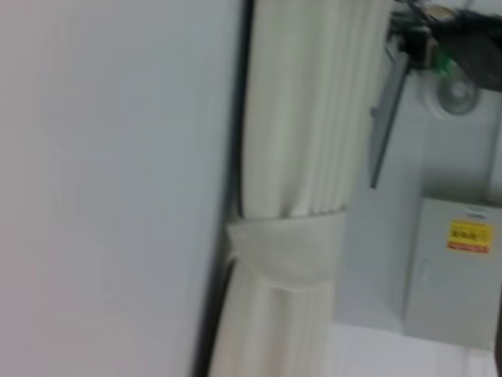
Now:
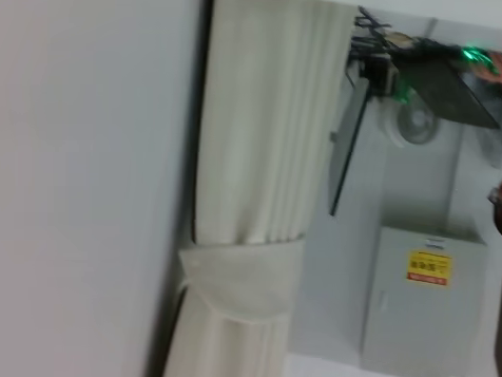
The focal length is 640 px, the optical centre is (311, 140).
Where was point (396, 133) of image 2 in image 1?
[435, 105]
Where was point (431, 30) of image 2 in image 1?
[471, 2]
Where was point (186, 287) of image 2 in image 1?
[234, 259]
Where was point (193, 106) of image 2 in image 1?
[238, 86]
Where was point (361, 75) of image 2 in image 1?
[400, 49]
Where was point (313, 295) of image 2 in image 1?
[355, 264]
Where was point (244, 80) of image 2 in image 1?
[286, 61]
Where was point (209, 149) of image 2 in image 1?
[253, 128]
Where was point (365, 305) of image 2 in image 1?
[406, 275]
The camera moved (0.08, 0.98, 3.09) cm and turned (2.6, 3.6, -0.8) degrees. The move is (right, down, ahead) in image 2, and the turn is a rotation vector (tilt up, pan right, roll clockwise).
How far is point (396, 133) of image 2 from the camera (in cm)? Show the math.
Match in image 1: (435, 105)
Lens distortion: small
Corrected for the turn = (435, 105) rotated by (-2.6, -3.6, 0.8) degrees = (394, 136)
Parallax in y = 136 - 133 = 3 px, too small to triangulate
Estimated depth ≈ 330.4 cm
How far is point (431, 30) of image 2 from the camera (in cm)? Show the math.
Match in image 1: (471, 2)
Lens distortion: small
Corrected for the turn = (471, 2) rotated by (-2.6, -3.6, 0.8) degrees = (429, 36)
Parallax in y = 36 - 30 = 6 px, too small to triangulate
Estimated depth ≈ 168.4 cm
